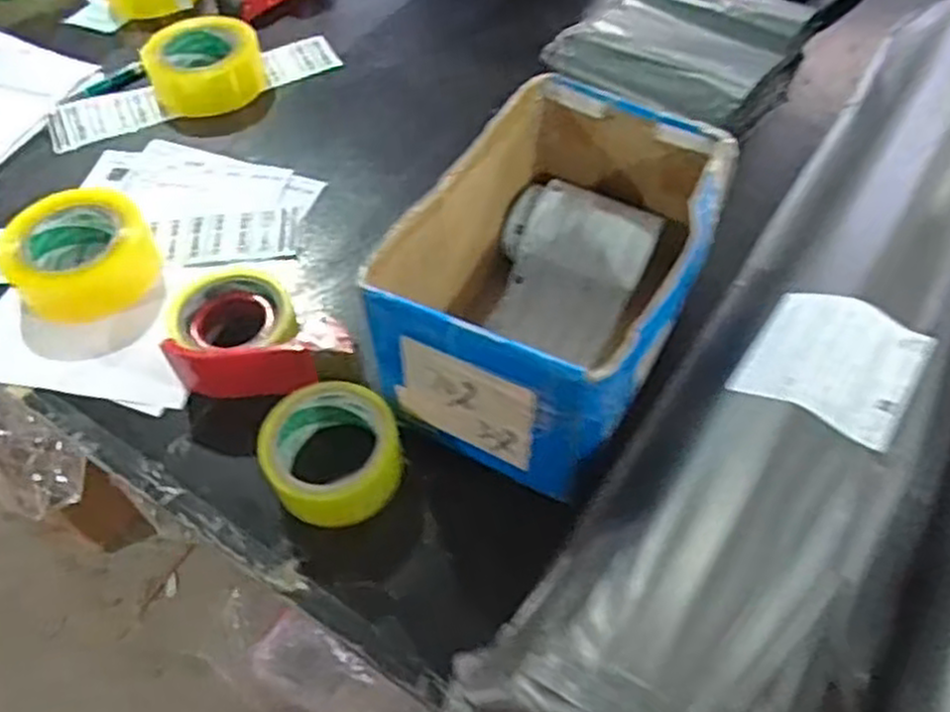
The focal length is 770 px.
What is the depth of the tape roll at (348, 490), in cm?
57.1
